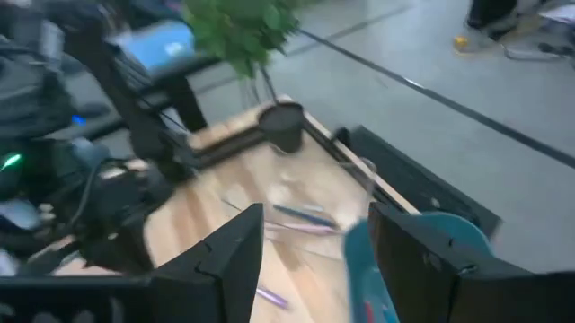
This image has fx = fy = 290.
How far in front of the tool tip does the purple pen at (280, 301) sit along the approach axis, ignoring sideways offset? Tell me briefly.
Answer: The purple pen at (280, 301) is 27.6cm ahead.
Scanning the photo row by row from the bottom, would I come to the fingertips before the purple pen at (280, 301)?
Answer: No.
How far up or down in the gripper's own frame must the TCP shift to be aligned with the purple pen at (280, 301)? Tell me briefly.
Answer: Move the gripper 32.9cm down.
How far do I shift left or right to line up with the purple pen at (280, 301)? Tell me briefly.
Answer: Around 2.3cm to the left.
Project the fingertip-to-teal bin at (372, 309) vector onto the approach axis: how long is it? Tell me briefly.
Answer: The teal bin at (372, 309) is 24.3cm ahead.
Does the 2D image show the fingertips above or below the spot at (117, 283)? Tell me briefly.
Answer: The fingertips appear above the spot at (117, 283) in the 2D image.
